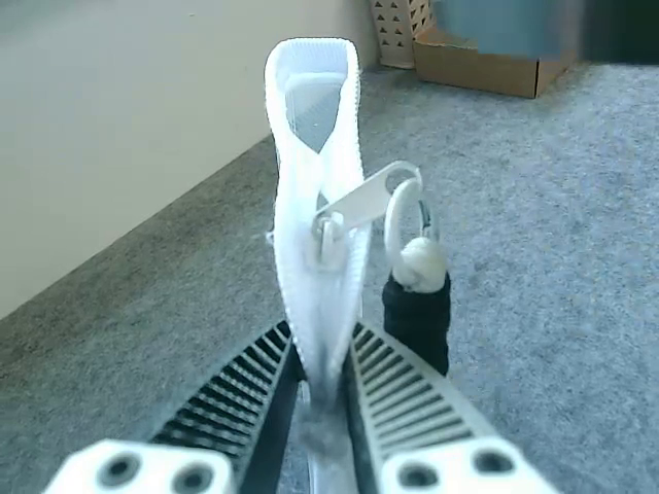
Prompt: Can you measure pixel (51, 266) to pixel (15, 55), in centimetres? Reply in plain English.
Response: Straight line: 24.3 centimetres.

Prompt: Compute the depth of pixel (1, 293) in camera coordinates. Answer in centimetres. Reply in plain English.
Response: It's 54.9 centimetres away.

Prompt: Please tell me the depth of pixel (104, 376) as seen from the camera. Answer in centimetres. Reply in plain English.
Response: I'd say 44.5 centimetres.

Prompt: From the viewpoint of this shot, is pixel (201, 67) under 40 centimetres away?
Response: No

